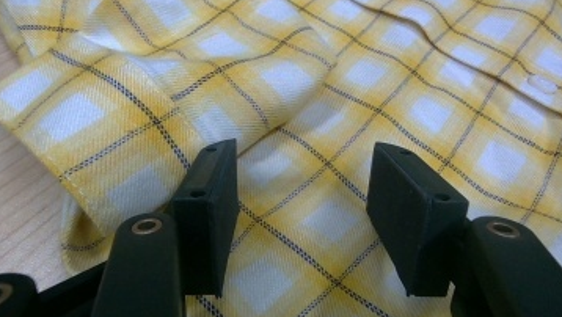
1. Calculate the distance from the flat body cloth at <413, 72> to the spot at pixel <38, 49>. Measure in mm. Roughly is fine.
144 mm
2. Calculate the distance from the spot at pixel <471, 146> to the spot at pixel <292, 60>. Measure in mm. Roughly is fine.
72 mm
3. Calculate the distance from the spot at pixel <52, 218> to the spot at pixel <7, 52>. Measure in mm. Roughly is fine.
79 mm
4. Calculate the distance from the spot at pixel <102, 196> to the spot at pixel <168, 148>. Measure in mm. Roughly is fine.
20 mm
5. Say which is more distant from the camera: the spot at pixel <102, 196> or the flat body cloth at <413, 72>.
the flat body cloth at <413, 72>
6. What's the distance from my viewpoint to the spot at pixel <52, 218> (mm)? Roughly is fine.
102 mm
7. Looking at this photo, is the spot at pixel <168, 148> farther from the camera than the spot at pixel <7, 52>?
no
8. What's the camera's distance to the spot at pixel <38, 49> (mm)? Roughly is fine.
124 mm
